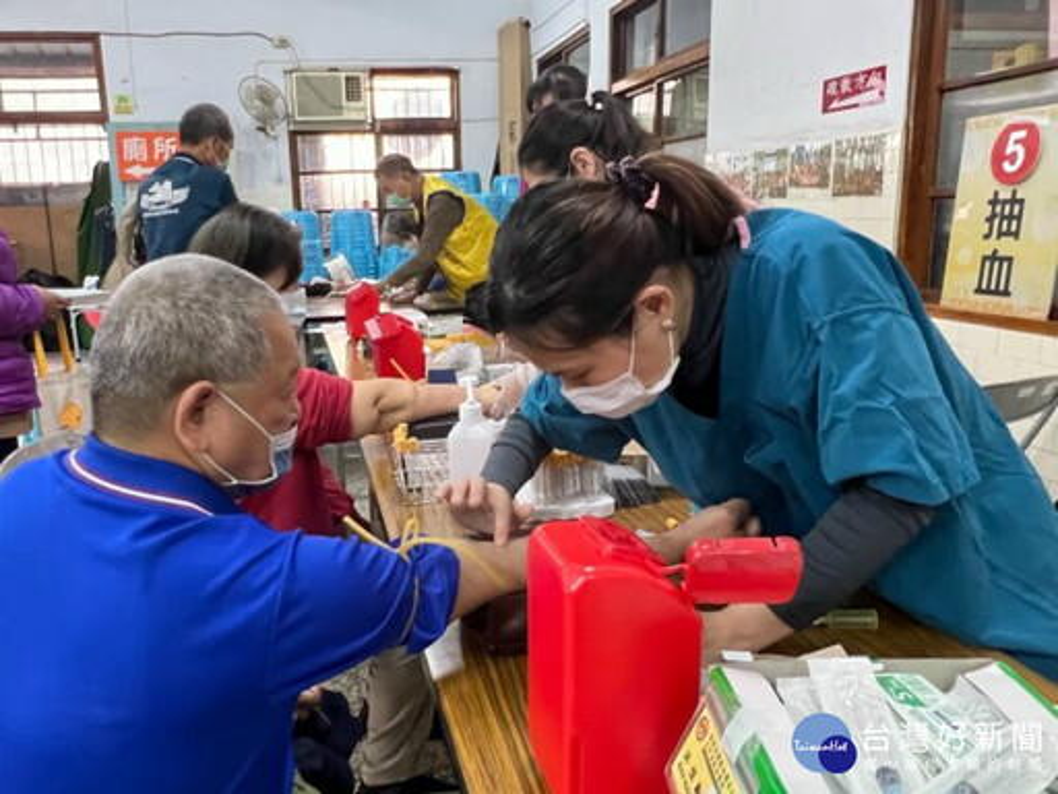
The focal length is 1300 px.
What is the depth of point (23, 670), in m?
1.397
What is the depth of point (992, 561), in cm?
152.5
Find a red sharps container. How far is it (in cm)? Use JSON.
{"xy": [395, 348], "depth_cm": 281.1}
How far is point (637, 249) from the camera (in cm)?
146.4
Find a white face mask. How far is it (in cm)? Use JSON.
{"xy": [623, 389], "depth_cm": 156.5}
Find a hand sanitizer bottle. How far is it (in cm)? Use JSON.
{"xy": [470, 437], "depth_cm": 197.6}
